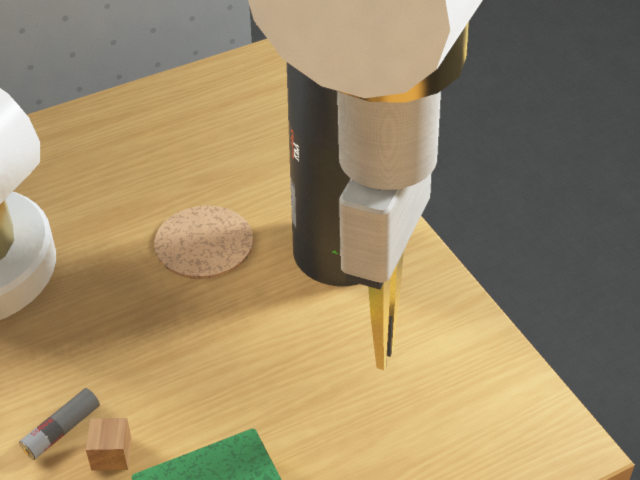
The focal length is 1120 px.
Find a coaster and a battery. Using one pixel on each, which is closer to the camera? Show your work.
Coaster: pixel (203, 242), depth: about 100.1 cm
Battery: pixel (59, 423), depth: about 85.0 cm
Depths: 85.0 < 100.1
Closer: battery
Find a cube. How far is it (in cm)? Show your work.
Location: (108, 444)
Edges: (109, 418), (109, 469)
Size in pixels = 469 - 418 = 51 px
Actual size: about 3.8 cm
Distance = focal length * actual size / size in pixels = 1120 * 3.8 / 51 = 83.5 cm
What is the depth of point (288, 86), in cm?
85.4
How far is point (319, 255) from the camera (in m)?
0.948
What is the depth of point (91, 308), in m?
0.953
